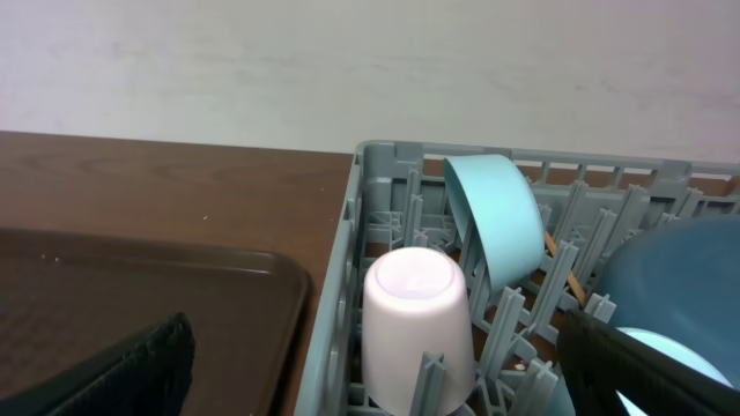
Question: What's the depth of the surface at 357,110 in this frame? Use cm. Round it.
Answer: The depth is 58 centimeters.

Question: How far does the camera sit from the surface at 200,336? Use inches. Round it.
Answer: It's roughly 12 inches from the lens.

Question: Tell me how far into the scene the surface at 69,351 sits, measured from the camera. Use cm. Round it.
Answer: 28 centimeters or so.

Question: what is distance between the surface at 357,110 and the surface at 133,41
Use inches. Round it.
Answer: It's about 14 inches.

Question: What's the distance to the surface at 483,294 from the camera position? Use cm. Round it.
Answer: Depth: 29 centimeters.

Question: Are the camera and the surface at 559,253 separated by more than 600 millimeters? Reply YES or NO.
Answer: NO

